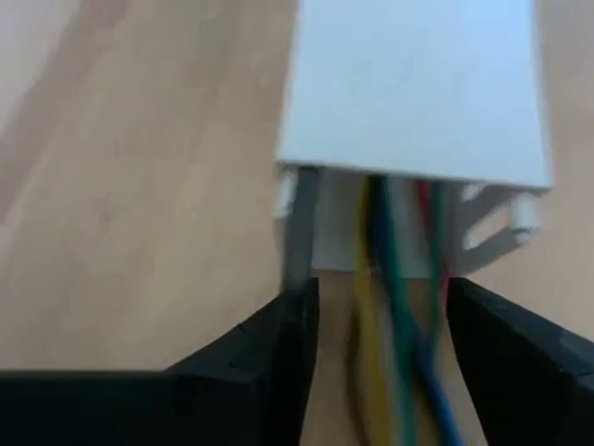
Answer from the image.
the depth at the surface at (x=465, y=392), in millimeters?
approx. 75mm
the depth at the surface at (x=194, y=233), in millimeters?
approx. 141mm
the depth at the surface at (x=270, y=233), in millimeters?
approx. 143mm
the depth at the surface at (x=233, y=51), in millimeters?
approx. 169mm
the depth at the surface at (x=347, y=299), in millimeters?
approx. 130mm
the depth at the surface at (x=58, y=296), in millimeters?
approx. 132mm
What is the depth value of the surface at (x=171, y=153), in millimeters?
approx. 151mm
